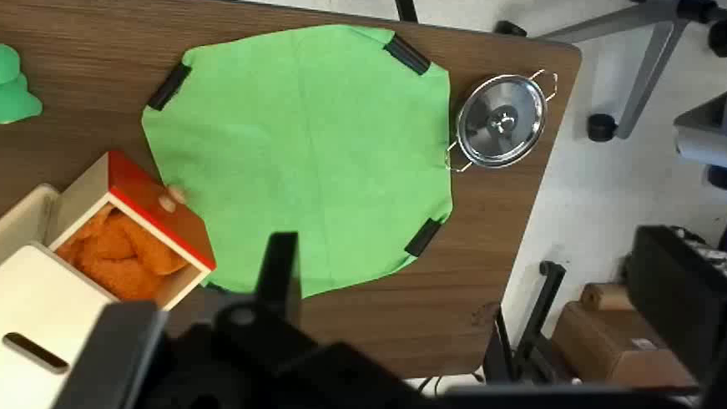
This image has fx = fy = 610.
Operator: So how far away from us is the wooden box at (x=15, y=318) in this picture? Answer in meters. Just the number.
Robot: 0.484
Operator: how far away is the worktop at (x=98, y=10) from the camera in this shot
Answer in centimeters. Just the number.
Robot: 50.0
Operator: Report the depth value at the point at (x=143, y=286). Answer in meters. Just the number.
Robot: 0.543
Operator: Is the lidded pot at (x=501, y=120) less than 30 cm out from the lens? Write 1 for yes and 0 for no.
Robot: 0
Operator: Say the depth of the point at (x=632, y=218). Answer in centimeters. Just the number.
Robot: 184.1
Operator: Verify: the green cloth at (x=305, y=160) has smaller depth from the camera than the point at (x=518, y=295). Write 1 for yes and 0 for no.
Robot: 1
